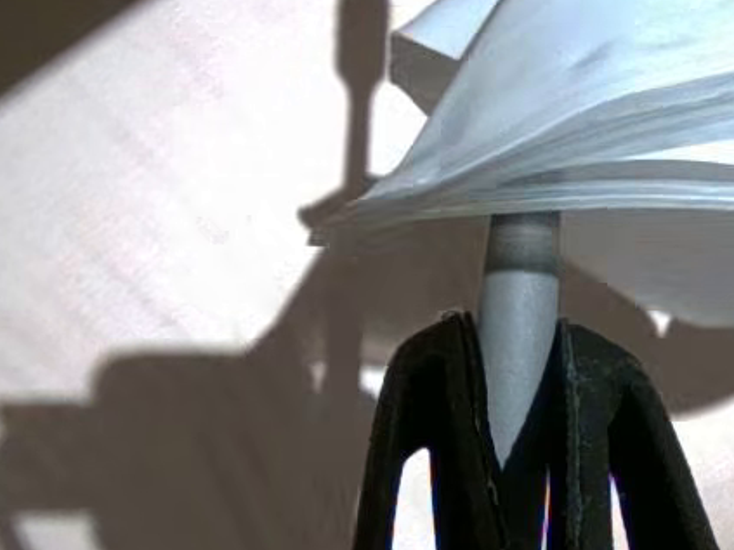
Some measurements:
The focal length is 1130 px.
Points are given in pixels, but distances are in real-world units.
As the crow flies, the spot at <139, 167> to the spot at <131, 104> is 0.015 m.
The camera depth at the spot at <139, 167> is 0.265 m.
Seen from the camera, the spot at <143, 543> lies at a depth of 0.255 m.
